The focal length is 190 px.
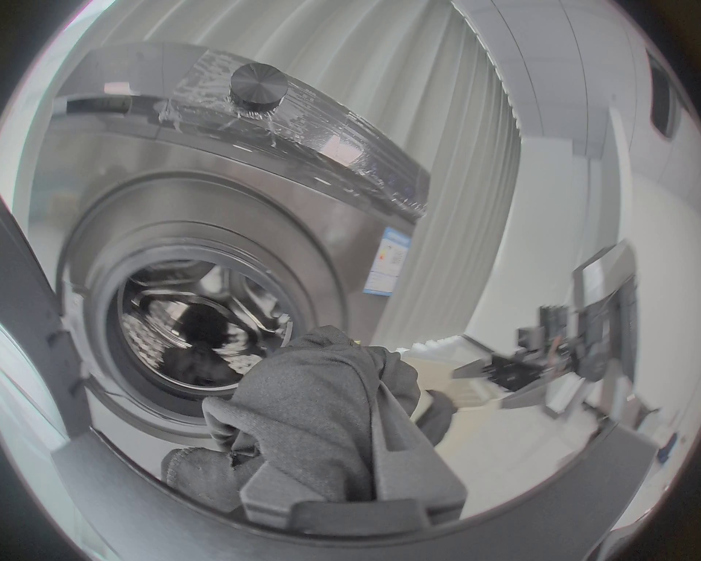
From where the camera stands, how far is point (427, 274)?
1.174 meters

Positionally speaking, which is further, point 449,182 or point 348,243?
point 449,182

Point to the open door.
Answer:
(29,322)

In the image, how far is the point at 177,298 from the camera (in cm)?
39.1

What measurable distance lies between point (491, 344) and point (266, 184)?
2.529 m

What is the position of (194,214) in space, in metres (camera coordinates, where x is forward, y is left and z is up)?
(0.159, 0.163, 0.069)

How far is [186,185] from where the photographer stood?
0.464 ft

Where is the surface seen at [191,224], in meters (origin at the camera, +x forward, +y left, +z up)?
(0.161, 0.168, 0.058)

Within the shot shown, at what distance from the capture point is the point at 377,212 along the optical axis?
0.263 meters

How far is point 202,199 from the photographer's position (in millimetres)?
156

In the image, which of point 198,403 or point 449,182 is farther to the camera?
point 449,182

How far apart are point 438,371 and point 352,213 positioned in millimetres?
769

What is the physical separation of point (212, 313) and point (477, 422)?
969mm

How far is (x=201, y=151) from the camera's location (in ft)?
0.432

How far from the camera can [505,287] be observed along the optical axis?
1.757 metres

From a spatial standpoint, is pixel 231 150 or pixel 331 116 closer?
pixel 231 150

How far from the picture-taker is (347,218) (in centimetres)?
24.4

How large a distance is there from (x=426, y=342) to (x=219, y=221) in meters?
1.752
